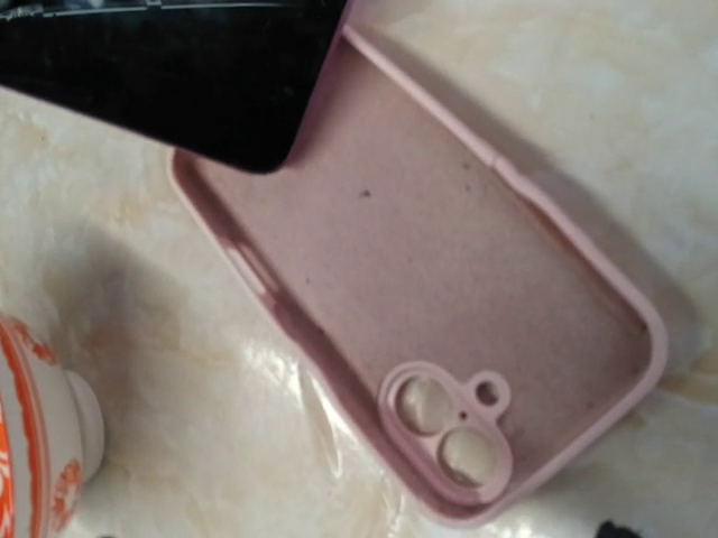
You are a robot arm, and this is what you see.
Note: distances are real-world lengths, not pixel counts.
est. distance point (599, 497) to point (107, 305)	18.8 centimeters
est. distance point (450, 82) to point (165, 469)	16.4 centimeters
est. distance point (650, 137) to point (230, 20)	11.0 centimeters
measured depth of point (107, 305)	21.9 centimeters
